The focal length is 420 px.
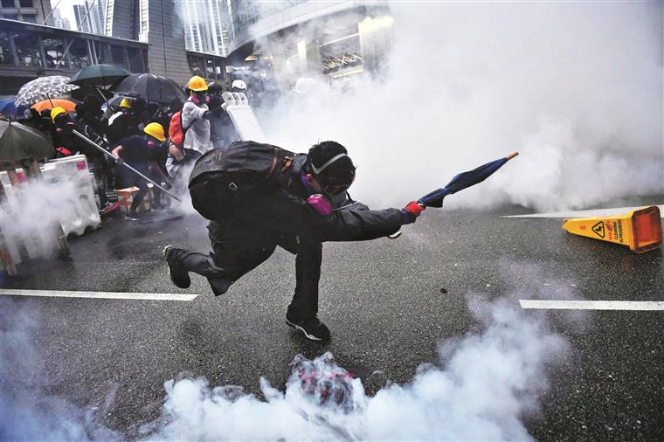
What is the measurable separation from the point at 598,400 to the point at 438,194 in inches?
47.4

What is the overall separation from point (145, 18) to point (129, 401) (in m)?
29.9

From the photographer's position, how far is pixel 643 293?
2.87 metres

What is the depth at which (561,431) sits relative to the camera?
1.78 m

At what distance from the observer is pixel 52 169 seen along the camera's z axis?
213 inches

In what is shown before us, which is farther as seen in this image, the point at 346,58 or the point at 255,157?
the point at 346,58

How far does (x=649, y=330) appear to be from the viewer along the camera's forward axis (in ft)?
7.97

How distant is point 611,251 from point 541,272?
0.80m

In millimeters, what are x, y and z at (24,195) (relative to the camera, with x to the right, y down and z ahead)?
(-3432, -287, 4703)

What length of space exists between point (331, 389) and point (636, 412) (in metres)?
1.35

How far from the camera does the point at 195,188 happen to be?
2.19 metres

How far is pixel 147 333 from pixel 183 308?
1.19 ft

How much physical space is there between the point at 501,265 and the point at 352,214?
6.33 feet

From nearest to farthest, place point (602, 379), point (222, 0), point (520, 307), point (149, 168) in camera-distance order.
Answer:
point (602, 379) < point (520, 307) < point (149, 168) < point (222, 0)

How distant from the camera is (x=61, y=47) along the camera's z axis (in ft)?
68.6

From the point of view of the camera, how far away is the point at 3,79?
1912 centimetres

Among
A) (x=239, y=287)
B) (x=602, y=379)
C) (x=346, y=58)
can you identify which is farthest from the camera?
(x=346, y=58)

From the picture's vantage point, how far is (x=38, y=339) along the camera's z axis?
3.00 metres

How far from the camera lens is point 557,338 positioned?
2.44 m

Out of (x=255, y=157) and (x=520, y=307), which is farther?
(x=520, y=307)

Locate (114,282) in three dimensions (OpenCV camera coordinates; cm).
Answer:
(-204, 58, 396)

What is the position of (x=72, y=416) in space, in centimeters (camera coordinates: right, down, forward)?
(-131, 99, 214)

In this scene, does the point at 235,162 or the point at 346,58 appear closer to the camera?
the point at 235,162
